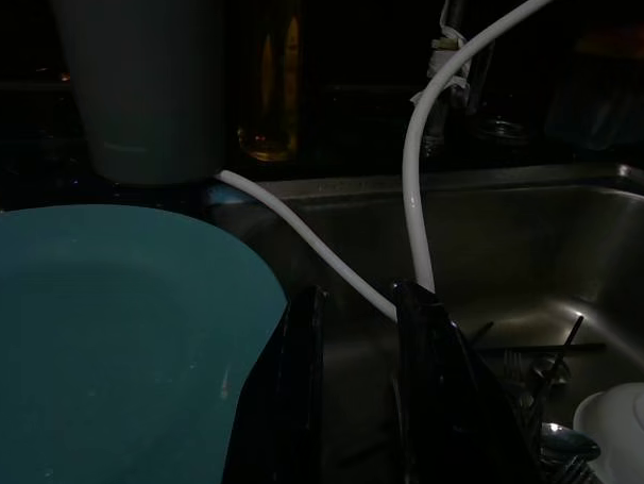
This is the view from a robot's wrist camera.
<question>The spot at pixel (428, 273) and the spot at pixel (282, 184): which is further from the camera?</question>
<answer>The spot at pixel (282, 184) is the more distant one.</answer>
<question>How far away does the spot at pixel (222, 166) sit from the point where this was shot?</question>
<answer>It's 377 millimetres away.</answer>
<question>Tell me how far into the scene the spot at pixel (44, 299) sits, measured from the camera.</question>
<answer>Maybe 204 millimetres.</answer>
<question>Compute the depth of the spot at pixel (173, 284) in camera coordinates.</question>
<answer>Its depth is about 219 millimetres.</answer>
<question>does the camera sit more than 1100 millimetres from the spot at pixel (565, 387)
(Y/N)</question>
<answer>N.</answer>
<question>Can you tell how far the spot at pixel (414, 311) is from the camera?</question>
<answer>Roughly 92 millimetres.</answer>
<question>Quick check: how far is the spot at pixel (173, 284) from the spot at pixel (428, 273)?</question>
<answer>Looks like 163 millimetres.</answer>
